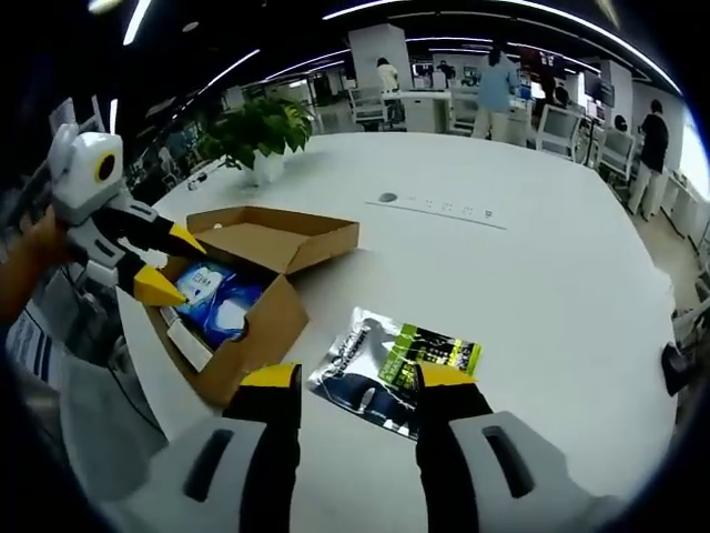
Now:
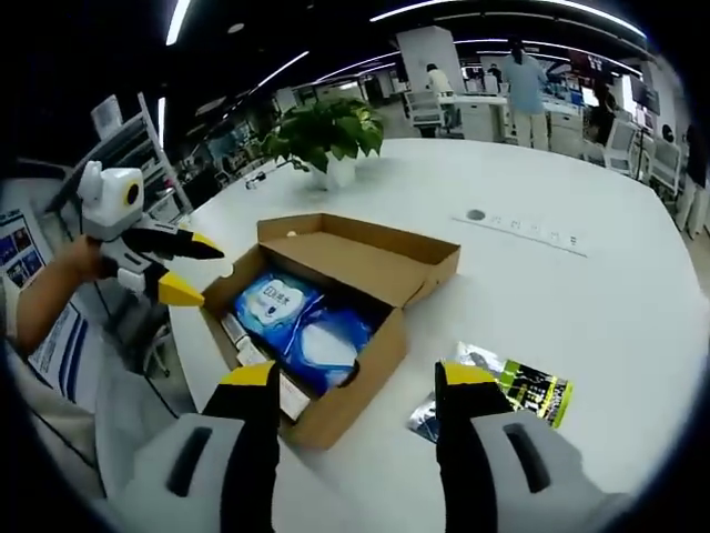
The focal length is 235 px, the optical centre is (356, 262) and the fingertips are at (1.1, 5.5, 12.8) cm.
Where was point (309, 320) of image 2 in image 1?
[225, 296]
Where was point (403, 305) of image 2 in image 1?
[286, 272]
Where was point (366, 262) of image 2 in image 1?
[270, 242]
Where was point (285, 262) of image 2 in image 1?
[210, 250]
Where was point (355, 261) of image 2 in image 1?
[262, 242]
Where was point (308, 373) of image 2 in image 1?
[217, 337]
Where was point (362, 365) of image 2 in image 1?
[251, 323]
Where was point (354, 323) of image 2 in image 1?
[257, 295]
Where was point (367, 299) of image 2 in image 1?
[264, 271]
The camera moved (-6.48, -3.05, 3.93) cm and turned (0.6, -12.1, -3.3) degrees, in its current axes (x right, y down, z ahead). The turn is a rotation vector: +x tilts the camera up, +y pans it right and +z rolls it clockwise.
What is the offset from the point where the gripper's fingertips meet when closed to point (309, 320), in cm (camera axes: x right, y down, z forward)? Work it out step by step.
Same point in image 1: (225, 296)
Lens distortion: noticeable, but triangulation still works here
With the camera's turn undone = (225, 296) rotated by (-0.6, 12.1, 3.3) degrees = (282, 290)
Disparity in y = 290 − 320 = -30 px
Pixels from centre = 290 − 262 = 28 px
Depth = (focal length × move down − pixels from centre × move ahead) ÷ disparity = (235 × (-3.05) − 28 × 3.93) ÷ (-30) = (-716.75 − 110.04) ÷ (-30) = -826.79 ÷ (-30) = 27.6 cm
Right of the camera ≈ -5.7 cm
Down from the camera ≈ 7.0 cm
Offset = (right, down, depth) − fingertips = (-5.7, 7.0, 27.6) − (1.1, 5.5, 12.8) = (-6.8, 1.5, 14.8) cm
Between the fingers? no
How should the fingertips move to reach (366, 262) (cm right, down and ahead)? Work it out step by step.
Same point in image 1: (270, 242)
Lens distortion: too large to triangulate
Depth by eye ≈ 33.1 cm
Right of the camera = (x − centre x) × depth ÷ focal length = (366 − 356) × 33.1 ÷ 235 = 1.4 cm
Down from the camera = (y − centre y) × depth ÷ focal length = (262 − 262) × 33.1 ÷ 235 = 0.0 cm
Offset = (right, down, depth) − fingertips = (1.4, 0.0, 33.1) − (1.1, 5.5, 12.8) = (0.3, -5.5, 20.3) cm
Between the fingers? no
